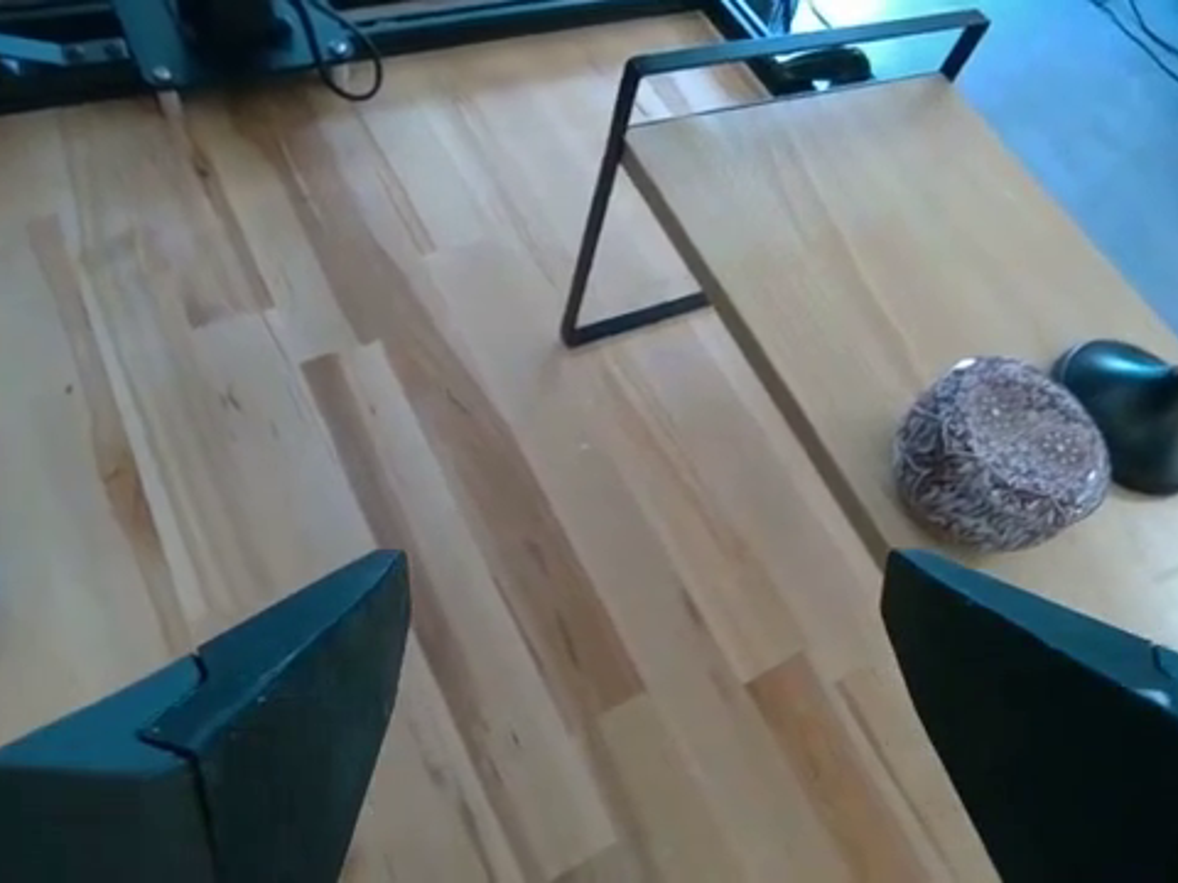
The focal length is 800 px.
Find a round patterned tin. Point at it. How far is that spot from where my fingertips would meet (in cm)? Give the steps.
Where the fingertips would meet: at (664, 578), depth ≈ 10.9 cm
Round patterned tin: at (1000, 450), depth ≈ 24.7 cm
Ahead = object depth − fingertip depth = 24.7 − 10.9 = 13.8 cm
Right of the fingertips ≈ 11.8 cm
Down from the fingertips ≈ -1.6 cm
Total distance = √(ahead² + right² + down²) = √(13.8² + 11.8² + (-1.6)²) = 18.2 cm
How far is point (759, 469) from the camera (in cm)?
44.6
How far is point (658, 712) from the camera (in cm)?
37.1
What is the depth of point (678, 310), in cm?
48.8
